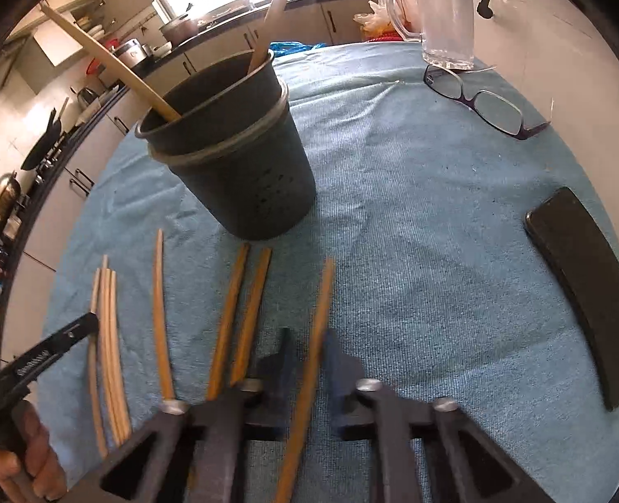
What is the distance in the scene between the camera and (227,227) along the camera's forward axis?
16.3cm

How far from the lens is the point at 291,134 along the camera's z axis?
0.411 feet

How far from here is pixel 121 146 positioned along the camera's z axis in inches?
15.05

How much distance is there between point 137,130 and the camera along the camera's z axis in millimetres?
96

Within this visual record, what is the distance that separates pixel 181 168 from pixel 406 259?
0.417 feet

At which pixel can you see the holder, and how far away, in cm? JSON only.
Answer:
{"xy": [243, 167], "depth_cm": 11.3}

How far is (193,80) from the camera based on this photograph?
0.391 feet

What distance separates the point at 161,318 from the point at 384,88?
11.91 inches

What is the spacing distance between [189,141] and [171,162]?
0.02 meters

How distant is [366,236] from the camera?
14.8 cm

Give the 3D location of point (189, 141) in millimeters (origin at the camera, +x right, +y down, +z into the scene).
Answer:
(-50, -48, 92)

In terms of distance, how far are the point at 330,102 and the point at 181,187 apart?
0.17m

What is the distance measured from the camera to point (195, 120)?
0.08 metres

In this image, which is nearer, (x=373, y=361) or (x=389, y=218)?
(x=373, y=361)

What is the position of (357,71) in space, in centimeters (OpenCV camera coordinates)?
(6.2, -23.4, 26.1)

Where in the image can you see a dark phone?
[585, 291]

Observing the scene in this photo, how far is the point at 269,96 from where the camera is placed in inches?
3.83

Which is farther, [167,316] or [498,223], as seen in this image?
[167,316]
